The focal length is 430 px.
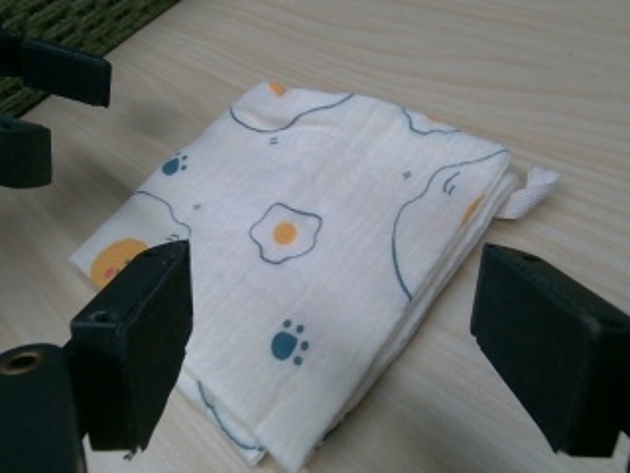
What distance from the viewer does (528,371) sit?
82 mm

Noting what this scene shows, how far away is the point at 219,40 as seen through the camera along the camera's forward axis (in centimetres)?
30.5

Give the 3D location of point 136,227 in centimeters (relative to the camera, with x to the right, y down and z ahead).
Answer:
(-8.7, -0.4, 20.4)

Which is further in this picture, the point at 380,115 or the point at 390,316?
the point at 380,115

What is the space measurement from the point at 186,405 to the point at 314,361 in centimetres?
5.6

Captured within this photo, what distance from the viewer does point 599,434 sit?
0.07 m

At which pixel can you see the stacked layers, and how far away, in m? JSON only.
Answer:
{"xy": [426, 296], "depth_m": 0.159}

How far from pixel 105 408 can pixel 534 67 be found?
24.5 centimetres

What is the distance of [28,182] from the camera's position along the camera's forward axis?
0.15 metres

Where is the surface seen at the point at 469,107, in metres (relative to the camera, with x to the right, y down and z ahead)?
(0.077, -0.065, 0.220)

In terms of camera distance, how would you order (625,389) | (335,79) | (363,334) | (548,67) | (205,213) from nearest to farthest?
(625,389)
(363,334)
(205,213)
(548,67)
(335,79)

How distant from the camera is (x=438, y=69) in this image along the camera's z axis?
23.9 cm

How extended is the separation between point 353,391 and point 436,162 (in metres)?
0.10

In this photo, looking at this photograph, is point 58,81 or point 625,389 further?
point 58,81

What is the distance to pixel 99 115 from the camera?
0.938 feet

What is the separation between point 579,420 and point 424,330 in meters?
0.09

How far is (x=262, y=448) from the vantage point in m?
0.15

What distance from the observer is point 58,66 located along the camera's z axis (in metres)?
0.20
